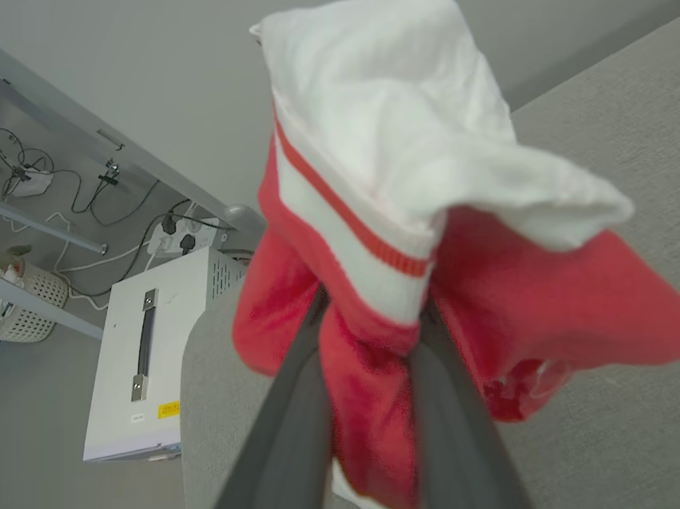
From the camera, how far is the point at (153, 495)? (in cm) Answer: From where the picture was taken, the point at (153, 495) is about 79.6 cm away.
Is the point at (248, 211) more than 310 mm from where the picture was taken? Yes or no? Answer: Yes
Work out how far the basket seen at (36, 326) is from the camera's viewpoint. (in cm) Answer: Looking through the camera, the basket seen at (36, 326) is about 111.2 cm away.
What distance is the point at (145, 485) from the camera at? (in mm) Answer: The range from the camera to the point at (145, 485) is 814 mm.
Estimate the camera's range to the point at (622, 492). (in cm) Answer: The distance from the camera to the point at (622, 492) is 20.1 cm.
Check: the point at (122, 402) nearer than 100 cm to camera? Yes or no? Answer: Yes
